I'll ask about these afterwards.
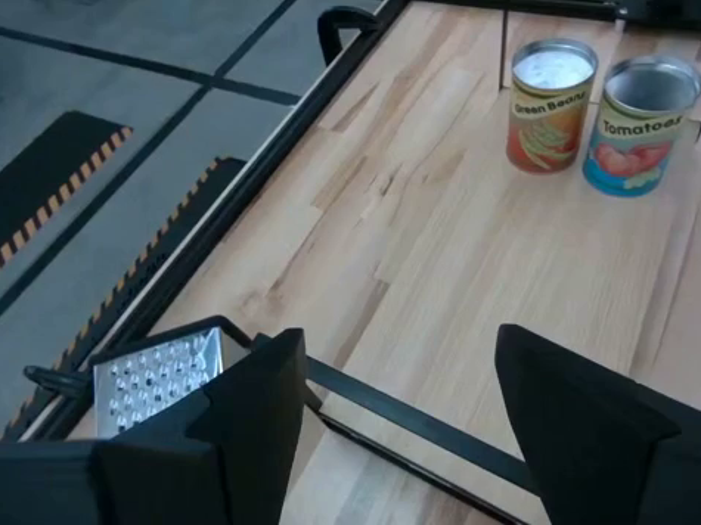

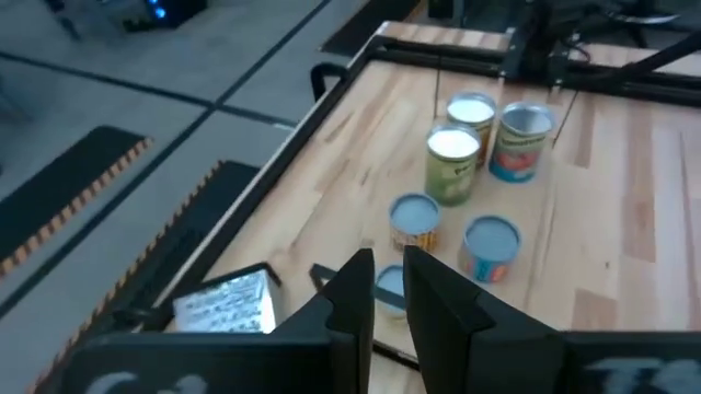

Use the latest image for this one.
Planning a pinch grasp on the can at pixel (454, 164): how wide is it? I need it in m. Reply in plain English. The can at pixel (454, 164) is approximately 0.063 m in width.
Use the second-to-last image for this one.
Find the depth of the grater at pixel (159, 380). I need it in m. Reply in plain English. The grater at pixel (159, 380) is at a depth of 0.393 m.
